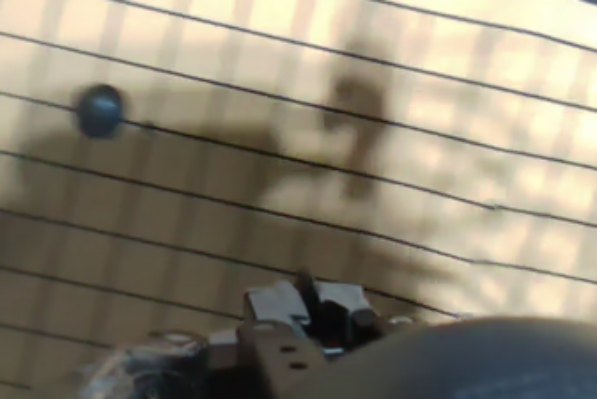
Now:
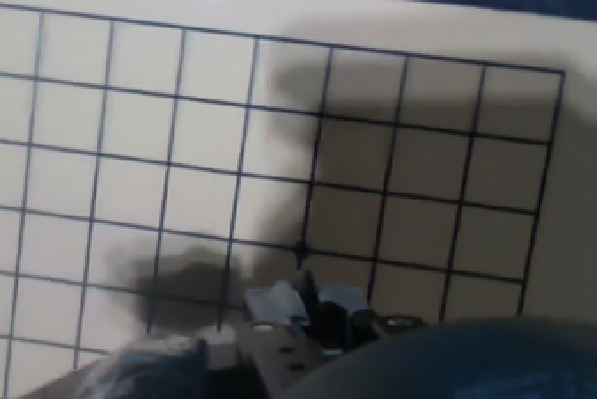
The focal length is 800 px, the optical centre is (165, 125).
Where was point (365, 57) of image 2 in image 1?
out of view
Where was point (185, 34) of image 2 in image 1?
out of view
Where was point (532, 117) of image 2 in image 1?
out of view
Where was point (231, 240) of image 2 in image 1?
out of view
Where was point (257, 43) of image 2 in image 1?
out of view
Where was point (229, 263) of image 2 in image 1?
out of view
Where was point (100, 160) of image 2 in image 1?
out of view
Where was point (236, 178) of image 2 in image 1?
out of view
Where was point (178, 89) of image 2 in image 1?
out of view
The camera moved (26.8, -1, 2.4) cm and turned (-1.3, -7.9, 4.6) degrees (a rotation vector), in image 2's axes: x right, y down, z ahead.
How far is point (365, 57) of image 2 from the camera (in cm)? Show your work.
Same point in image 1: out of view, so can't triangulate
Depth by eye ≈ 25.5 cm
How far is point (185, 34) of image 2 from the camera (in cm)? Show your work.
Same point in image 1: out of view, so can't triangulate
Depth by eye ≈ 26.0 cm
